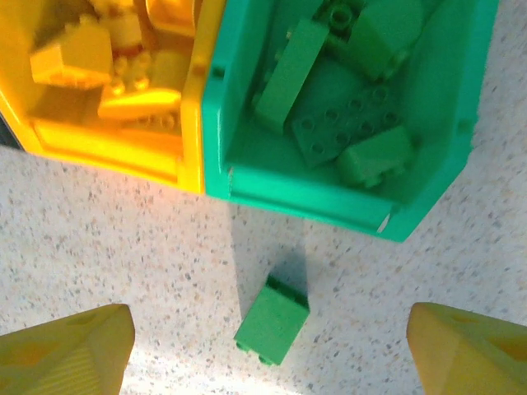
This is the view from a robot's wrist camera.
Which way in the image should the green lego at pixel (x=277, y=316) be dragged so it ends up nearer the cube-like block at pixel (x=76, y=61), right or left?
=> Left.
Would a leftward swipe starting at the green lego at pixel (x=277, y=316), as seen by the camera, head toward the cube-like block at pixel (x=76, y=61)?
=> Yes.
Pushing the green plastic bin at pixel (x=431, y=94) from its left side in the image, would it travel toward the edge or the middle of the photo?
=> The edge.
